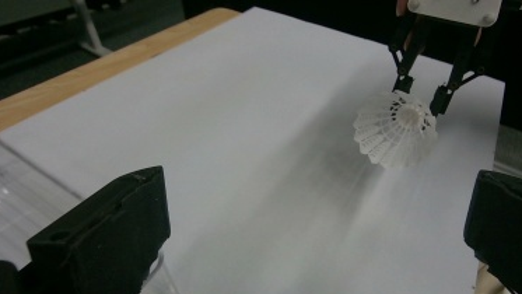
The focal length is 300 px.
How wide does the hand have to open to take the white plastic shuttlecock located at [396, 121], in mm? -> It measures about 68 mm.
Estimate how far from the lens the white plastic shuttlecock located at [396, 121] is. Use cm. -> The camera is 26.2 cm from the white plastic shuttlecock located at [396, 121].
